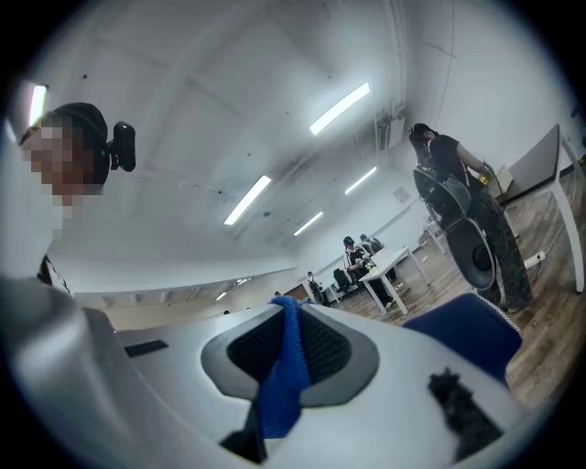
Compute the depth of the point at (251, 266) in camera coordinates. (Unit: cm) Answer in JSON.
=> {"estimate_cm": 407.9}
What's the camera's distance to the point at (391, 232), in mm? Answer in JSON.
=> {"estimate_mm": 4545}
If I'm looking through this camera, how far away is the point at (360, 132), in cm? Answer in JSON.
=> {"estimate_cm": 298.0}
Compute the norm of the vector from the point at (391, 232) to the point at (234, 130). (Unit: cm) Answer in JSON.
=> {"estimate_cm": 560.2}
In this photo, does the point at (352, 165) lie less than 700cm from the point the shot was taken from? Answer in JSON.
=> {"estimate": true}
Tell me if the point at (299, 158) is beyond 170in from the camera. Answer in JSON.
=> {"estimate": false}
